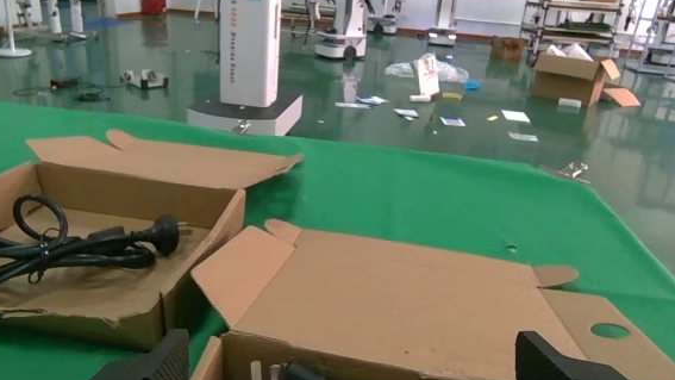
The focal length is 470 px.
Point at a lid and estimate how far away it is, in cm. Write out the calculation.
Position in the image: (183, 163)
Endpoints: (28, 140), (278, 174)
Apparent span = √((278 - 28)² + (174 - 140)²) = 252 px
Actual span ≈ 31.0 cm
Depth = focal length · actual span / apparent span = 470 · 31.0 / 252 = 57.8 cm
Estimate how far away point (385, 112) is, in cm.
375.9
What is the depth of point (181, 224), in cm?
50.5
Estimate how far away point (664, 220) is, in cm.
231.8
